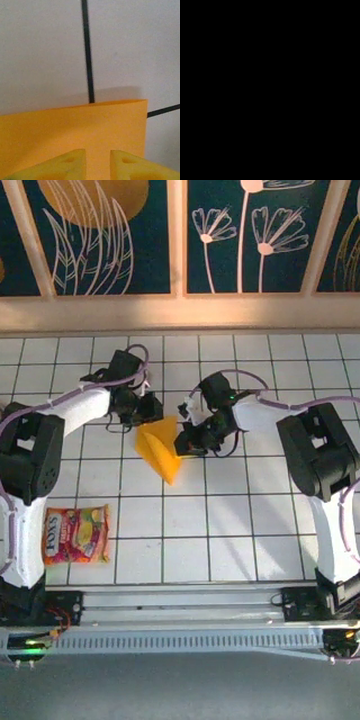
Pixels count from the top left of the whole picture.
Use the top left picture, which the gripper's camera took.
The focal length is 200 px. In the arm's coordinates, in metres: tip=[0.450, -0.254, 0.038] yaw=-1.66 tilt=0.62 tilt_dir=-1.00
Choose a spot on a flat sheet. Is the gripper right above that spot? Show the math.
Flat sheet: pixel (60, 125)
Spot straight below the gripper: (76, 142)
Offset right in the image ~ -0.010 m
Offset up in the image ~ 0.011 m
Image right, in the arm's axes = (cos(yaw), sin(yaw)) = (cos(-1.66), sin(-1.66)) = (-0.089, -0.996)
Image up, in the arm's axes = (-sin(yaw), cos(yaw)) = (0.996, -0.089)
Move = offset right * image right + offset up * image up = -0.010 * (-0.089, -0.996) + 0.011 * (0.996, -0.089) = (0.012, 0.009) m
Goal = tip + move = (0.450, -0.254) + (0.012, 0.009) = (0.462, -0.245) m
Length of the move = sqrt(0.012**2 + 0.009**2) = 0.015 m
Lined up (within 0.02 m)? 0.015 < 0.02, so yes
